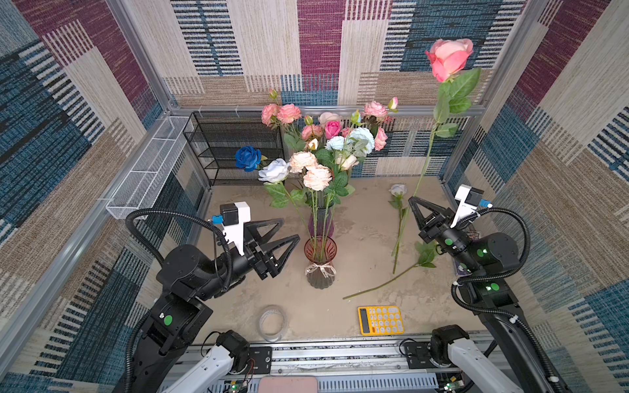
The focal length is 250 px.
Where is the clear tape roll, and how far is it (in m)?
(269, 309), 0.801 m
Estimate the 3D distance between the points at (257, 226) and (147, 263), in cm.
55.4
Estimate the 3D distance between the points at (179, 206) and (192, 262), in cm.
75.1
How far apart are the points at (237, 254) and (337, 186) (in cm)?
34.2
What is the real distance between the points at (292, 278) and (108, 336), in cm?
53.8
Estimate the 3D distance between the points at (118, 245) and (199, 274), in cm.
49.8
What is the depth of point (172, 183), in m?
0.981
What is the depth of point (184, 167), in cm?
107.7
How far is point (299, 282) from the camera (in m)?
0.898
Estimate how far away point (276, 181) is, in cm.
64.6
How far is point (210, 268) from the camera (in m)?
0.414
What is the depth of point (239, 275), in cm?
46.2
